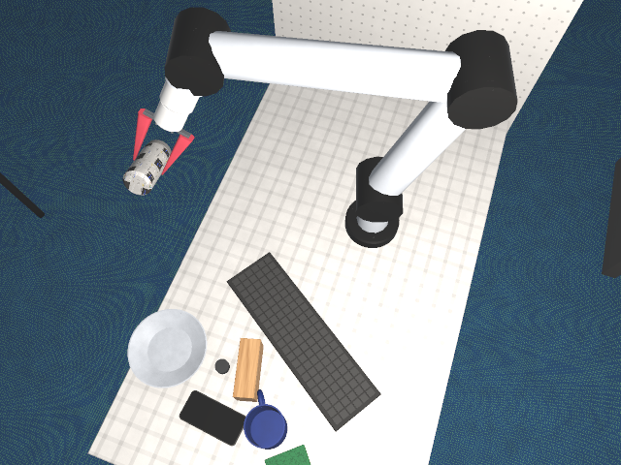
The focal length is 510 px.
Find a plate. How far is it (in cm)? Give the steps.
Pixel: (167, 348)
Edges: (137, 377), (196, 318)
Apparent size = √((196 - 137)² + (377 - 318)²) = 83 px
Real size ≈ 18.2 cm
Distance from the camera = focal length × real size / apparent size = 510 × 18.2 / 83 = 111.8 cm
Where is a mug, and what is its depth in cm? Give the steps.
Pixel: (265, 425)
Edges: (257, 446), (274, 407)
Apparent size = √((274 - 257)² + (446 - 407)²) = 43 px
Real size ≈ 8.9 cm
Distance from the camera = focal length × real size / apparent size = 510 × 8.9 / 43 = 105.6 cm
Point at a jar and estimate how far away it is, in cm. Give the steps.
Pixel: (147, 168)
Edges: (136, 159), (159, 175)
Apparent size = √((159 - 136)² + (175 - 159)²) = 28 px
Real size ≈ 5.7 cm
Distance from the camera = focal length × real size / apparent size = 510 × 5.7 / 28 = 103.8 cm
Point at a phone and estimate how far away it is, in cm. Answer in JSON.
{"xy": [212, 418], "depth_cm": 112.0}
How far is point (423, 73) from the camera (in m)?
0.798
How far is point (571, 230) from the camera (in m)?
2.079
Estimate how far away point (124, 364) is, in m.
1.871
